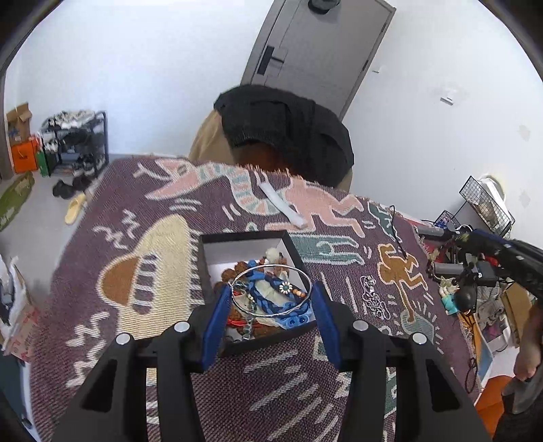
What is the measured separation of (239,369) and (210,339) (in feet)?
0.473

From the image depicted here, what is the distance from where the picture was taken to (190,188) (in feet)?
1.105

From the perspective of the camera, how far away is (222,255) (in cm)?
23.6

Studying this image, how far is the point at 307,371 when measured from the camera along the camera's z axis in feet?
0.644

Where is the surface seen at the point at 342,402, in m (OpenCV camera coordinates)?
(0.084, 0.199, 0.174)

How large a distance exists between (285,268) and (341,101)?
1732 mm

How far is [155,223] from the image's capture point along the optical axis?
0.866ft

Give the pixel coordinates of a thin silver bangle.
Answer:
(272, 291)

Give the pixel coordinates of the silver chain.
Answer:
(372,298)

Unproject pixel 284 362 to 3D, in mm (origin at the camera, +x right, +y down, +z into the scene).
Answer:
(14, 143, 198)

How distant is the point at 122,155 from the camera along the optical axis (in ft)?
4.487

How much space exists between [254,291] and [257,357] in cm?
7.3

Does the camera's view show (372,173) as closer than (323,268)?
No

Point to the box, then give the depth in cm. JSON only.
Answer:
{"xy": [251, 238], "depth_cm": 24.0}

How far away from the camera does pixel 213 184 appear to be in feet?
1.180

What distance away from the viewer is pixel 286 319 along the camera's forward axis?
0.201 metres

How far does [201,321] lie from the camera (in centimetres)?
7.9

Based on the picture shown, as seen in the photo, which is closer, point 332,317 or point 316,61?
point 332,317

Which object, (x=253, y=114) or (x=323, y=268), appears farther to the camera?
(x=253, y=114)

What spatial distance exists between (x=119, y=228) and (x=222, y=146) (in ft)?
1.135
